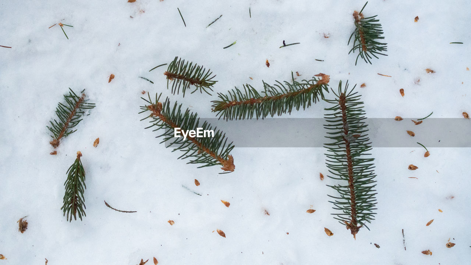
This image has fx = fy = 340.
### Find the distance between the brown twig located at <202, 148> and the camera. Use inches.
10.7 inches

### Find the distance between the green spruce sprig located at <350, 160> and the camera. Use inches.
10.8 inches

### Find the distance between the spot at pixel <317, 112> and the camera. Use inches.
12.4 inches

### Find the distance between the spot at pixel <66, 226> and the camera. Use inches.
12.7 inches

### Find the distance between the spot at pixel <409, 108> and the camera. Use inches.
12.5 inches

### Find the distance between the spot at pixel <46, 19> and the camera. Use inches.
12.6 inches

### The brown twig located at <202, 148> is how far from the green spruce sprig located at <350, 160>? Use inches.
4.6 inches

